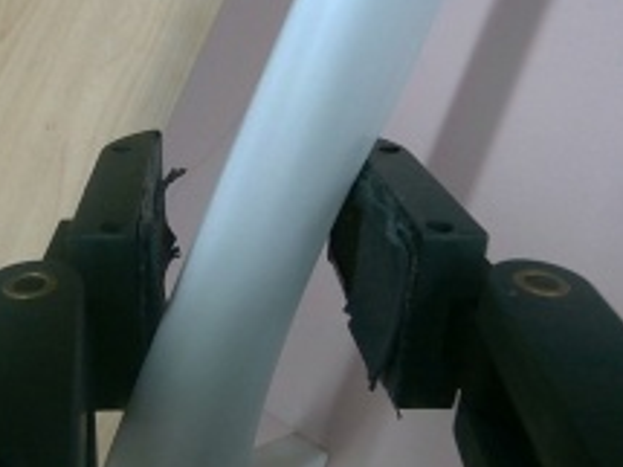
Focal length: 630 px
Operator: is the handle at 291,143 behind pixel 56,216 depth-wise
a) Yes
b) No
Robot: b)
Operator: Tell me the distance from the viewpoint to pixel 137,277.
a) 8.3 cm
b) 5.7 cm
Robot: a)
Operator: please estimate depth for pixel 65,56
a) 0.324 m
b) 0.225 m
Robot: a)
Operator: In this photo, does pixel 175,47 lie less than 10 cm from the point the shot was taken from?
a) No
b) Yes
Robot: a)
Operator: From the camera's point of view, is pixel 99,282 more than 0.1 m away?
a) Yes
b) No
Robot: b)
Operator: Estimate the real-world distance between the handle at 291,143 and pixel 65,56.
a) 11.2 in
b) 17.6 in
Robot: a)
